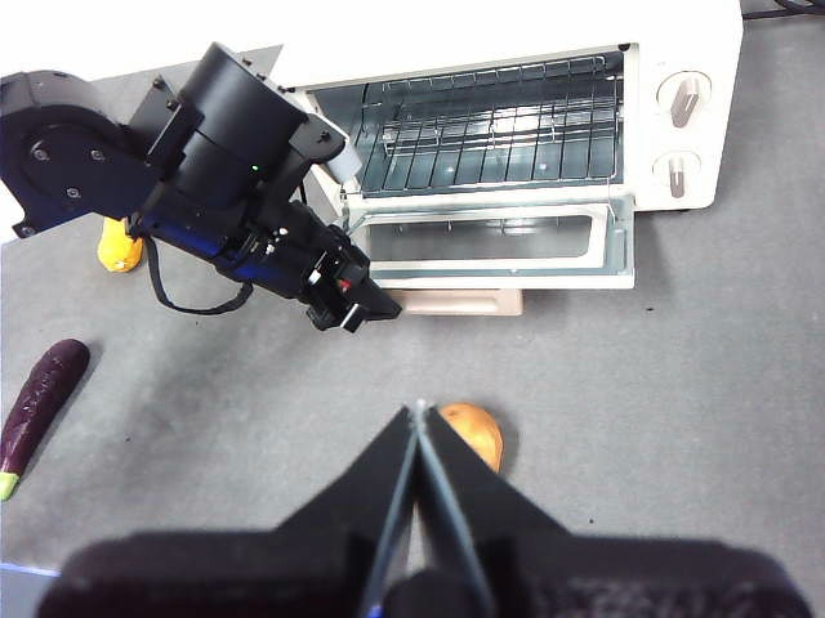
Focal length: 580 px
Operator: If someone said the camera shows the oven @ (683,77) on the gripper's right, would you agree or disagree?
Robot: agree
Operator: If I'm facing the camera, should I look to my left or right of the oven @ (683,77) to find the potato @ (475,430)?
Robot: right
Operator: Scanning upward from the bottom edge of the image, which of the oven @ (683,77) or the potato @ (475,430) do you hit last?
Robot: the oven
